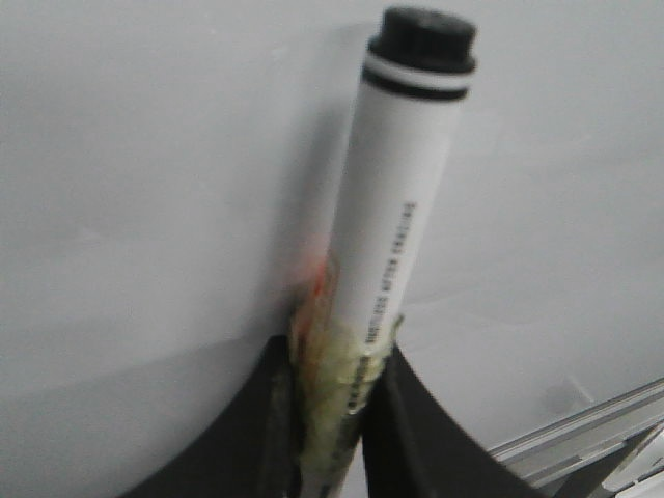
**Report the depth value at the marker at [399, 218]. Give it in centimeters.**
8

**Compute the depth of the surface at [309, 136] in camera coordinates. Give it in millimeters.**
86

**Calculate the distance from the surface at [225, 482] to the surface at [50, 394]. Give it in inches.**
2

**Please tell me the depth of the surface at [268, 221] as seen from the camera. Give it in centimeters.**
9

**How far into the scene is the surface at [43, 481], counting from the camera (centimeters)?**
11

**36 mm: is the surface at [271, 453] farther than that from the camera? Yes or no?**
Yes

